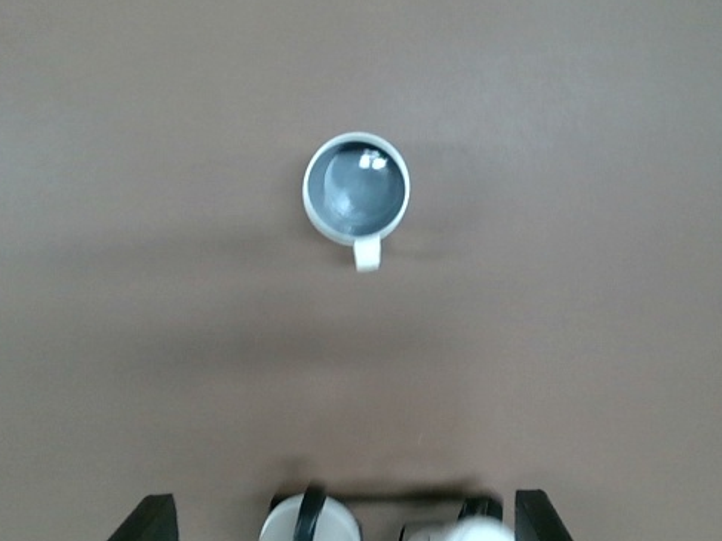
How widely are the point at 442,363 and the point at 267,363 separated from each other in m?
0.176

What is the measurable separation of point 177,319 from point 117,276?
0.232 ft

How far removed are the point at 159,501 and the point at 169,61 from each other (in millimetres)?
476

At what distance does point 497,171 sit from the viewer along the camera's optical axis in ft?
1.740

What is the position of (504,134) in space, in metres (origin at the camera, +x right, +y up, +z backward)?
(0.132, 0.124, -0.524)

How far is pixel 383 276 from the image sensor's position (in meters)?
0.556

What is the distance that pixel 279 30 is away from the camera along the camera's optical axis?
0.521m

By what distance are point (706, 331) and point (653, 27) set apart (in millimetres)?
289

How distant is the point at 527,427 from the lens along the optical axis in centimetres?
57.5

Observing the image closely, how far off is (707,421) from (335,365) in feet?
1.259

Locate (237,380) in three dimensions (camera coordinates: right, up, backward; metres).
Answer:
(-0.125, -0.112, -0.586)

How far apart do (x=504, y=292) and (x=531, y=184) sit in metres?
0.105

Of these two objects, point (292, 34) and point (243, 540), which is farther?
point (243, 540)

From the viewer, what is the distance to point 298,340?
0.574m

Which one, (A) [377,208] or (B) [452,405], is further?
(B) [452,405]

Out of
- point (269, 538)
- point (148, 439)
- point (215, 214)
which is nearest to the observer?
point (269, 538)

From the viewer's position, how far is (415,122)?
0.527m

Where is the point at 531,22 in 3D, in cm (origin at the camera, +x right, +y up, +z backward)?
(15.0, 21.8, -50.5)

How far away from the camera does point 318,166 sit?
0.504 meters

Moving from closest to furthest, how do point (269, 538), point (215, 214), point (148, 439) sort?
point (269, 538) → point (215, 214) → point (148, 439)

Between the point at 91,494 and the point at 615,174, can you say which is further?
the point at 91,494

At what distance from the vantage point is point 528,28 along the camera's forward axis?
506 mm

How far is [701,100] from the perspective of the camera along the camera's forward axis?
1.660 ft
